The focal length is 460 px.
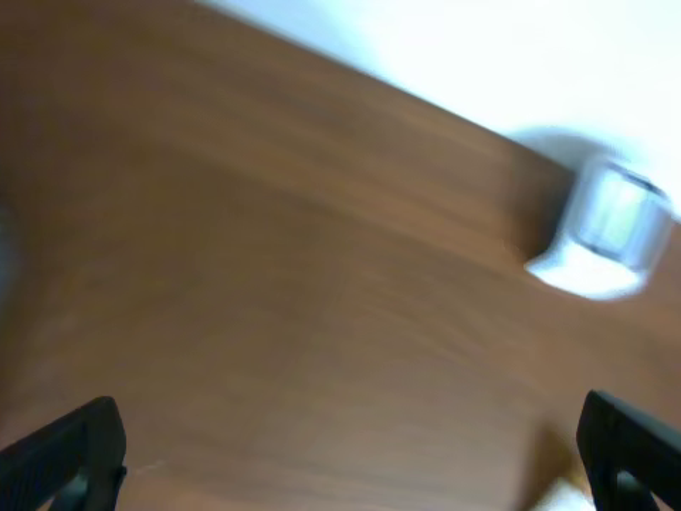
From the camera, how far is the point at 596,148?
18.97 inches

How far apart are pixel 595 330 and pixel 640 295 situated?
3.12 inches

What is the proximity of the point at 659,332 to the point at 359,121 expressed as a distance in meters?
0.427

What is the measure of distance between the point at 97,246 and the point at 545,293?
0.450 metres

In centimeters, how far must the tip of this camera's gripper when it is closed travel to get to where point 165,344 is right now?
34.8

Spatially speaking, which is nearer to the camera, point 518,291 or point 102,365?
point 102,365

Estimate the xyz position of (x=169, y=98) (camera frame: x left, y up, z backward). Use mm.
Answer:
(161, 148, -438)

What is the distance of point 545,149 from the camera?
1.687 feet

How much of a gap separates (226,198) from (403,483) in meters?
0.317

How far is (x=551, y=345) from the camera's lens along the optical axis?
0.492 m

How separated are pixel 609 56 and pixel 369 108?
0.223 metres

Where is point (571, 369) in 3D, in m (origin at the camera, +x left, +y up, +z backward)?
(-0.252, -0.125, -0.493)

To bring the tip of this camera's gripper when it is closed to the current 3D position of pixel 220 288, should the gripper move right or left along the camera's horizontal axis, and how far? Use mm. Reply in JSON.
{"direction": "left", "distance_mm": 111}

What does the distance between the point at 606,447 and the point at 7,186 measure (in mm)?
464

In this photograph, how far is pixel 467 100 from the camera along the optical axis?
48.1 centimetres

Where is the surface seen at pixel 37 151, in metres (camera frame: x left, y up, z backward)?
(0.262, 0.090, -0.404)

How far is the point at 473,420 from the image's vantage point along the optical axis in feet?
1.503

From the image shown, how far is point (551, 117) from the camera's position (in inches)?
18.14

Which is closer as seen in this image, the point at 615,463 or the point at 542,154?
the point at 615,463

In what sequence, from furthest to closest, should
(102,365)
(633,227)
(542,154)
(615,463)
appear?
(542,154) > (633,227) > (102,365) > (615,463)

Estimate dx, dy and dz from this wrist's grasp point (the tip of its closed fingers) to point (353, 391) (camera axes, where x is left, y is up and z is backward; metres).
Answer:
(-0.011, -0.094, -0.340)

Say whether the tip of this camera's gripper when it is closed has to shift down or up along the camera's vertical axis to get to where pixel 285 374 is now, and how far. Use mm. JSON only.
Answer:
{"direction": "down", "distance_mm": 75}

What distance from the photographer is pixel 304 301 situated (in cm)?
43.8

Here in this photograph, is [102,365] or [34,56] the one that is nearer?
[102,365]

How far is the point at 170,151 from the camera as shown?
43.1 centimetres

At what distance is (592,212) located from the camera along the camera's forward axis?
441mm

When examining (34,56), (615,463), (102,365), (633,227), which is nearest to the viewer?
(615,463)
